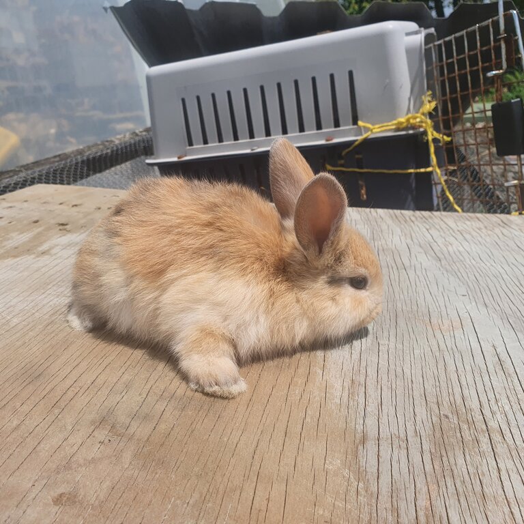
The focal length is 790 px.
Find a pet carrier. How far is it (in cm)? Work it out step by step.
Location: (299, 110)
Endpoints: (151, 114), (419, 106)
Span in pixels = √((419 − 151)² + (114 − 106)²) = 268 px
True span ≈ 41.0 cm
Distance = focal length × true span / span in pixels = 790 × 41.0 / 268 = 120.9 cm
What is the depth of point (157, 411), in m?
0.68
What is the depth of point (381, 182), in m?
1.21
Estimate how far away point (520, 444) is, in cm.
64.1
